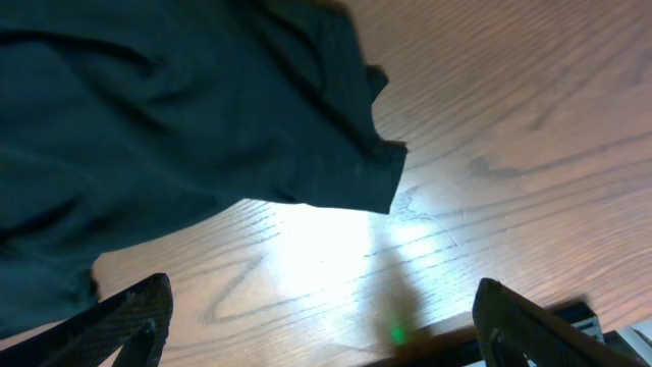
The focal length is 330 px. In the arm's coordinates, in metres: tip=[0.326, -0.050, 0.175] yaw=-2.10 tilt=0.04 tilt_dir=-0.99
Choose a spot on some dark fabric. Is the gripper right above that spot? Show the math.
Dark fabric: at (186, 103)
Spot straight below the gripper: (320, 137)
Gap right in the image: about -0.105 m
Gap up in the image: about 0.028 m
Image right, in the arm's axes = (cos(yaw), sin(yaw)) = (cos(-2.10), sin(-2.10)) = (-0.505, -0.863)
Image up, in the arm's axes = (-sin(yaw), cos(yaw)) = (0.863, -0.505)
Move = gap right * image right + gap up * image up = -0.105 * (-0.505, -0.863) + 0.028 * (0.863, -0.505) = (0.077, 0.076) m
New position = tip + move = (0.326, -0.050) + (0.077, 0.076) = (0.403, 0.026) m
Distance to move = sqrt(0.077^2 + 0.076^2) = 0.108 m
Lined up (within 0.02 m)? 0.108 >= 0.02, so no
